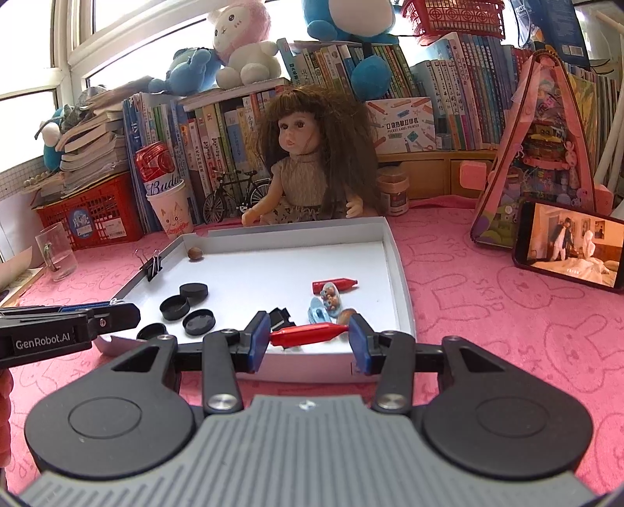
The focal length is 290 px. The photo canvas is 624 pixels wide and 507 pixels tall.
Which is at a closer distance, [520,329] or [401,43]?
[520,329]

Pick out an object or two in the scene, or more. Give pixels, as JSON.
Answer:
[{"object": "red crayon", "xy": [310, 335]}]

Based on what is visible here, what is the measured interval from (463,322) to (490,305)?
40mm

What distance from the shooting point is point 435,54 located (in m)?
0.426

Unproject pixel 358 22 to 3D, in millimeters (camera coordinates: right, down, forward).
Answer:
(95, -433, 426)

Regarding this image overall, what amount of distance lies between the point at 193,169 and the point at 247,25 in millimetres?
328

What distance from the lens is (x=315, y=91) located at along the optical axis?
0.358 metres

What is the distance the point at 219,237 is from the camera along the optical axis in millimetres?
414

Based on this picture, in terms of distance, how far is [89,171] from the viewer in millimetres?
491

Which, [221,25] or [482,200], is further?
[221,25]

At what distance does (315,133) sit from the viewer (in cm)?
38.6

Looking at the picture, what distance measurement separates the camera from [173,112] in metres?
0.485

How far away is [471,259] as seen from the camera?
308 mm

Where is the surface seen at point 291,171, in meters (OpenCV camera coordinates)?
(-0.027, -0.118, 0.437)

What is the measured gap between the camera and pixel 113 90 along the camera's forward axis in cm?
45.1

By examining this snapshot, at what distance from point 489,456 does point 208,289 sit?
334mm

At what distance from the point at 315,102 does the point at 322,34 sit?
214 millimetres

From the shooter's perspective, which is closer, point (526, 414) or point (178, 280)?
point (526, 414)
